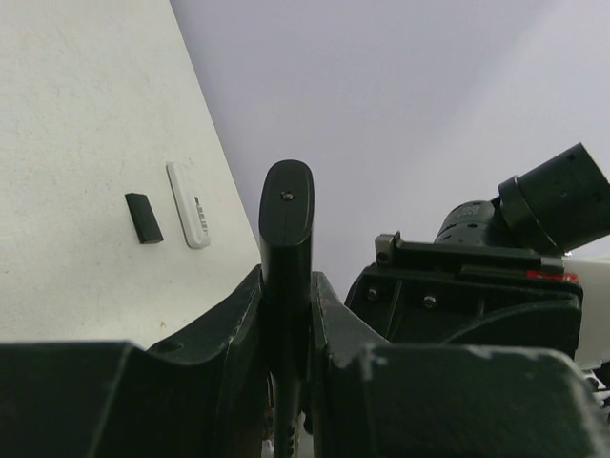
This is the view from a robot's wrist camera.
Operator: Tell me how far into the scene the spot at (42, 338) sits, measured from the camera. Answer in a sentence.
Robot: The distance from the camera to the spot at (42, 338) is 0.283 m.
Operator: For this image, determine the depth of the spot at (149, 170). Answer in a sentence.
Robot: Looking through the camera, the spot at (149, 170) is about 0.506 m away.
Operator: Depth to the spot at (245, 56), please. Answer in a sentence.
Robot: The depth of the spot at (245, 56) is 0.825 m.
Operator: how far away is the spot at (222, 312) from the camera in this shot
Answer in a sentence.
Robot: The spot at (222, 312) lies at roughly 0.097 m from the camera.
